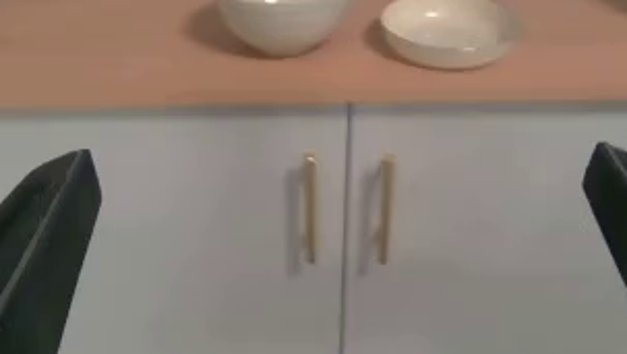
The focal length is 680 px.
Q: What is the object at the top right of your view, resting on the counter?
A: It is a shallow, cream-coloured dish.
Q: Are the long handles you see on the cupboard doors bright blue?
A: No, the handles are a gold or brass colour.
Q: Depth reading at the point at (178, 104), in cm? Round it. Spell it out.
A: sixty-two centimetres
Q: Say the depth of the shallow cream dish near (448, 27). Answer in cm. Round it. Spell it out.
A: seventy-two centimetres
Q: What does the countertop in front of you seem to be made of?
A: It seems to be made of wood or a wood-look laminate.
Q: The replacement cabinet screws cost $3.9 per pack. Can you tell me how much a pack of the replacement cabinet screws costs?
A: $3.9 per pack
